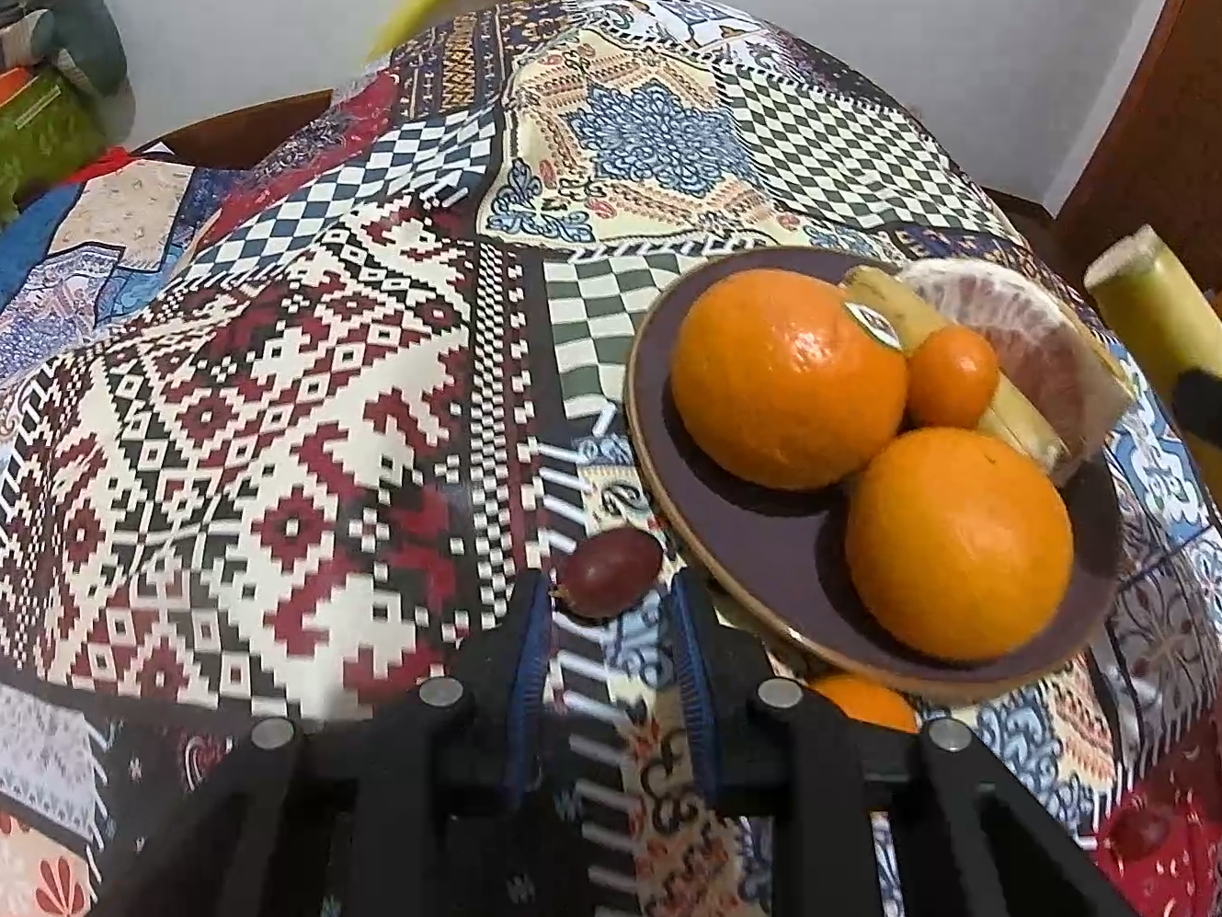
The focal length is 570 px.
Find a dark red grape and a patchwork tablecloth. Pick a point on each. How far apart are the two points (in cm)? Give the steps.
Dark red grape: at (613, 561), depth: about 12.6 cm
Patchwork tablecloth: at (291, 420), depth: about 13.7 cm
Gap across the image: about 9.4 cm
Depth gap = 13.7 - 12.6 = 1.1 cm
Straight-line distance = sqrt(gap across the image^2 + depth gap^2) = sqrt(9.4^2 + 1.1^2) = 9.5 cm
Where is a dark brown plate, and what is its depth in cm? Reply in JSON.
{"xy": [759, 548], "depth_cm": 14.2}
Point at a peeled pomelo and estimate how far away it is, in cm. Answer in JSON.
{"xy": [1017, 341], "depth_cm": 17.1}
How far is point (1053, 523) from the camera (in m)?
0.107
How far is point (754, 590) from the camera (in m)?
0.128
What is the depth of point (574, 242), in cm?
24.7
